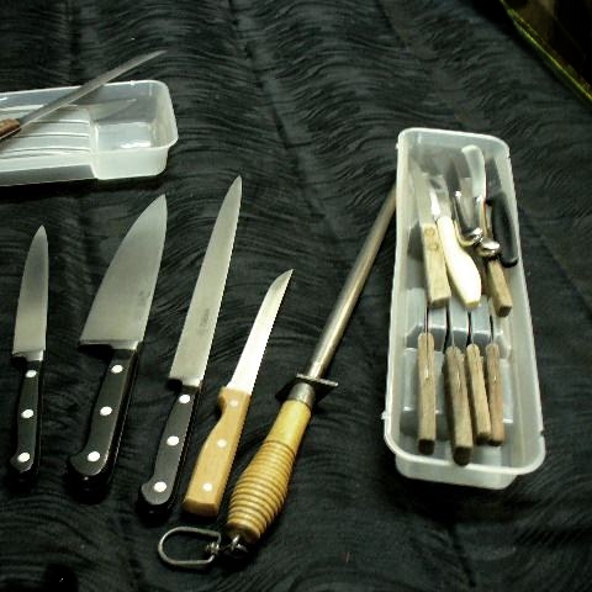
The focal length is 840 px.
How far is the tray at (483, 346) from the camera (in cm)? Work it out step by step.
Endpoints: (463, 131), (463, 485)
Physical span ≈ 27.9 cm
Span in the image = 485 − 131 = 354 px
Depth = focal length × physical span ÷ span in the image = 840 × 27.9 ÷ 354 = 66.2 cm
